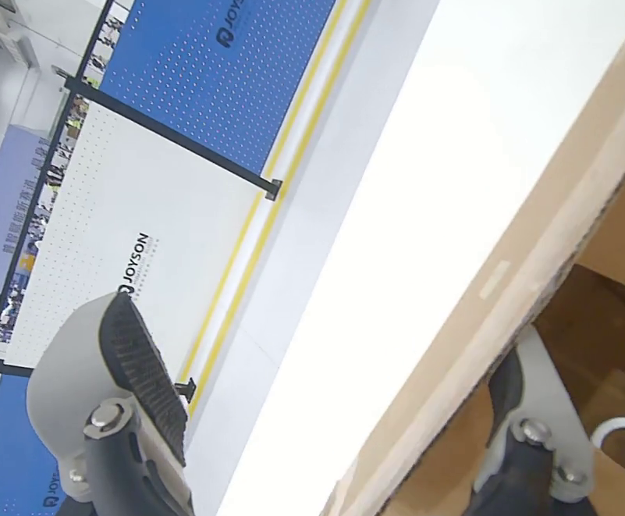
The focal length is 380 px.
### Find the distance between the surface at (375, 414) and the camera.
0.41 m

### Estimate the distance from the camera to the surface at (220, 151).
2.30 m

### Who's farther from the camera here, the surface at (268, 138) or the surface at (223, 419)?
The surface at (268, 138)

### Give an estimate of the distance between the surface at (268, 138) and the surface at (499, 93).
2.14 m

